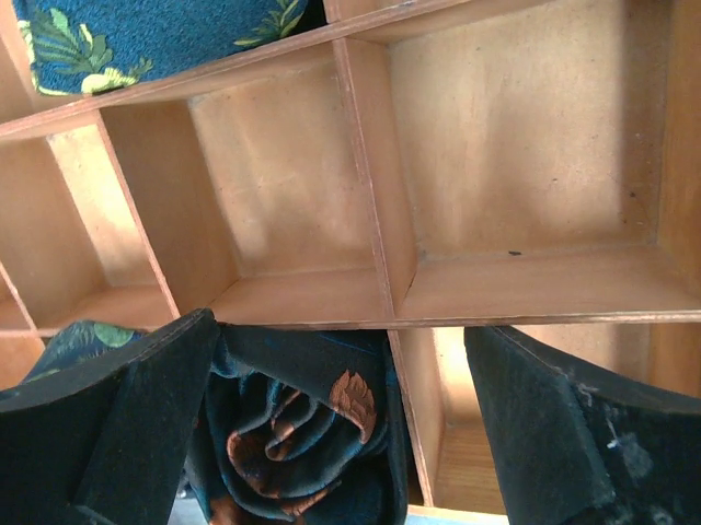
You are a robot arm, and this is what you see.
Prompt: I'd like the distance from the camera to the surface at (147, 411).
A. 100 millimetres
B. 192 millimetres
Response: A.

Prompt: Need depth of the surface at (502, 434) from the camera.
A. 245 millimetres
B. 115 millimetres
C. 54 millimetres
D. 26 millimetres
Response: B.

Prompt: Is the surface at (606, 411) more in the foreground than the surface at (321, 474)?
A. No
B. Yes
Response: B.

Prompt: How far apart are the surface at (502, 434) and the surface at (218, 415) in real space, point to point?
A. 430 millimetres
B. 98 millimetres
C. 205 millimetres
D. 47 millimetres
Response: B.

Prompt: depth of the surface at (503, 78)
A. 64 millimetres
B. 596 millimetres
C. 283 millimetres
D. 134 millimetres
Response: D.

Prompt: How far from the camera would you say the surface at (218, 415) is?
A. 93 millimetres
B. 156 millimetres
Response: B.

Prompt: How much is the distance from the surface at (503, 78) to the surface at (147, 411)?
A. 66 millimetres
B. 138 millimetres
Response: B.

